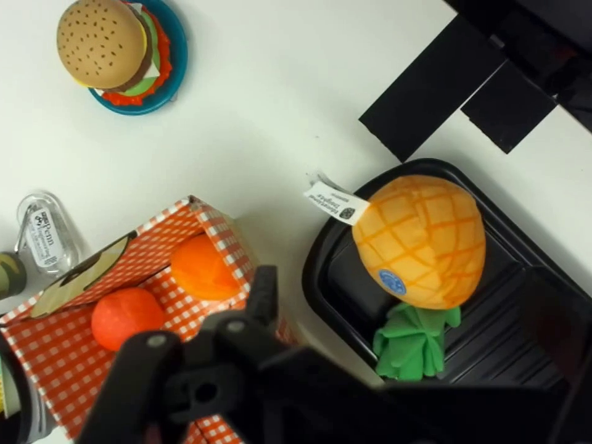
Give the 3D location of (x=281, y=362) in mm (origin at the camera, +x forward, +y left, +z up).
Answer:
(94, 3, -29)

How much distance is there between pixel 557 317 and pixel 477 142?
9.34 inches

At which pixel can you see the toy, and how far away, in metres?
(423,246), 0.267 metres

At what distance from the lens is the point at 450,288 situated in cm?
27.6

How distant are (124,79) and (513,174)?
0.985 feet

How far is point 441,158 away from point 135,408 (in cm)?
31.1

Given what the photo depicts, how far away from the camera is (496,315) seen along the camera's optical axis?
0.353m

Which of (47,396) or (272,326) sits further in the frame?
(47,396)

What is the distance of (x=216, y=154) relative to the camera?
386 mm

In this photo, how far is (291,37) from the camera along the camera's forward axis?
1.182ft

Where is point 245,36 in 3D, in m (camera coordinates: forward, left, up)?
(0.368, 0.040, 0.150)

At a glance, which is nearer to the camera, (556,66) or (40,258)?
(556,66)

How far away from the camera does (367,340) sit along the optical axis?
35.6 centimetres

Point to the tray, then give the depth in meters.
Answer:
(345, 266), 0.369 meters

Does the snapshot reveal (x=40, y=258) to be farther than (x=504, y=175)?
Yes

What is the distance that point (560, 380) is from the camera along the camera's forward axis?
0.348 m

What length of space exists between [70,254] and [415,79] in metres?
0.333

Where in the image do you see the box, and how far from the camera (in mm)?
[65, 363], 352 mm

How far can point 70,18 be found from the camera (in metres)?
0.328

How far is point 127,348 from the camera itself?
107 mm
